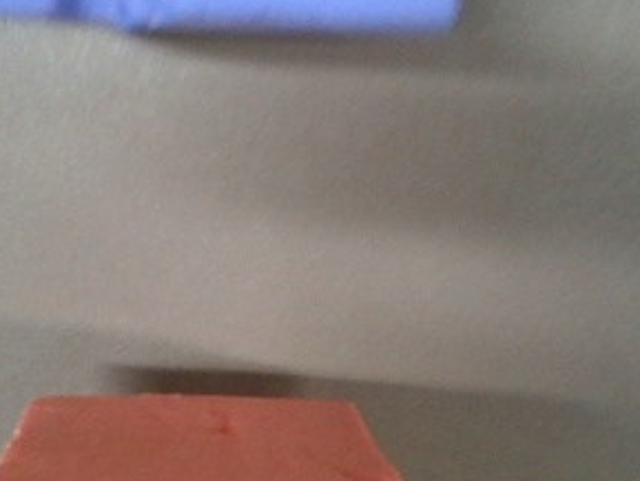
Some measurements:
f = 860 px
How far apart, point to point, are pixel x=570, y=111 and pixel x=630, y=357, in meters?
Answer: Approximately 0.050 m.
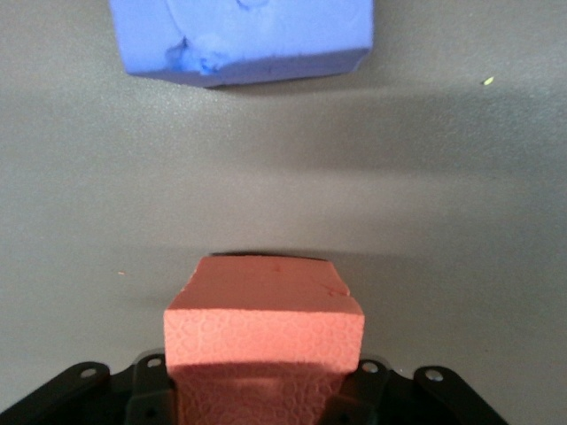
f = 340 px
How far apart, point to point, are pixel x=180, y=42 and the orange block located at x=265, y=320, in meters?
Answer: Approximately 0.078 m.
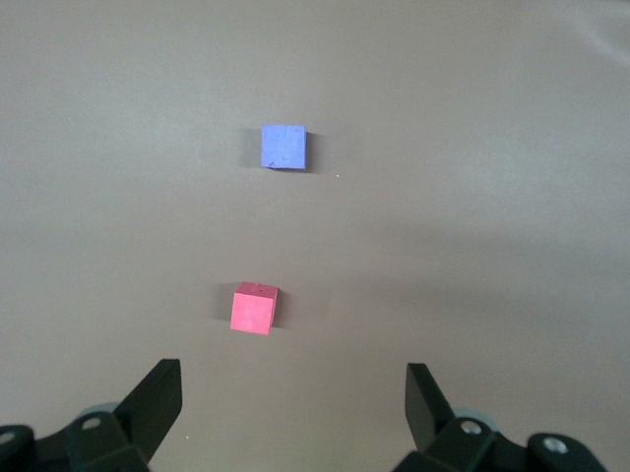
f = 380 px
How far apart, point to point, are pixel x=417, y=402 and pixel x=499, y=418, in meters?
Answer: Approximately 0.654 m.
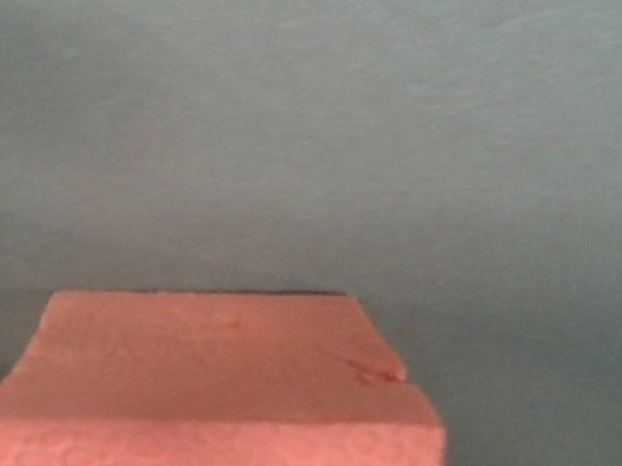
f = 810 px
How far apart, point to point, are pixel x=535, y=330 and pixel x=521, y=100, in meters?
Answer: Approximately 0.045 m.
